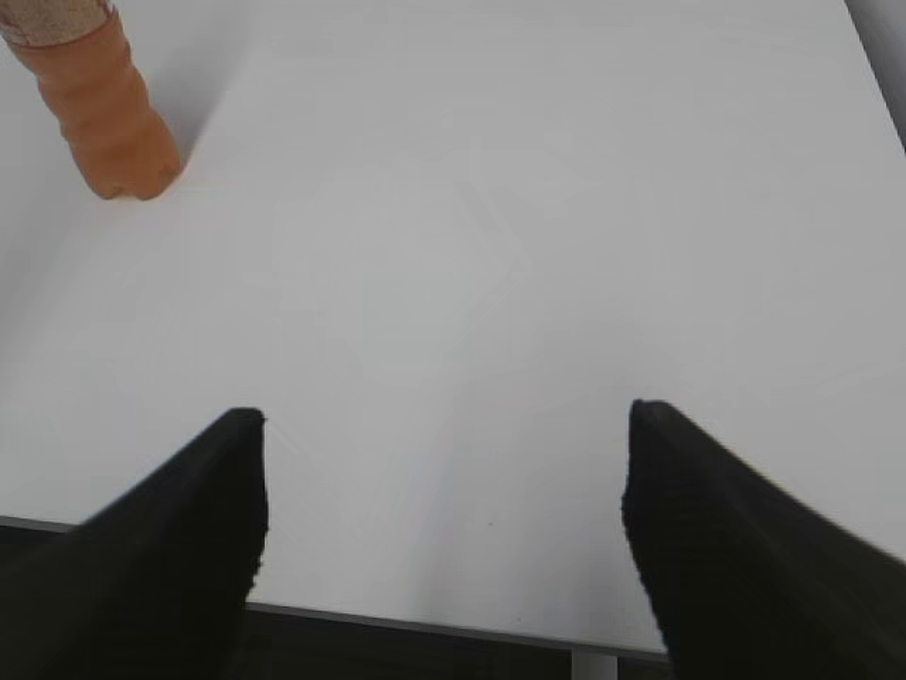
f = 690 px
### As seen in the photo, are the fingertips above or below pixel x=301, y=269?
The fingertips appear below pixel x=301, y=269 in the photo.

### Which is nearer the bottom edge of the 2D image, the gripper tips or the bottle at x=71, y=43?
The gripper tips are closer to the bottom edge than the bottle at x=71, y=43.

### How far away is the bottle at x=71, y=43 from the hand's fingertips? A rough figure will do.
Looks like 37 centimetres.

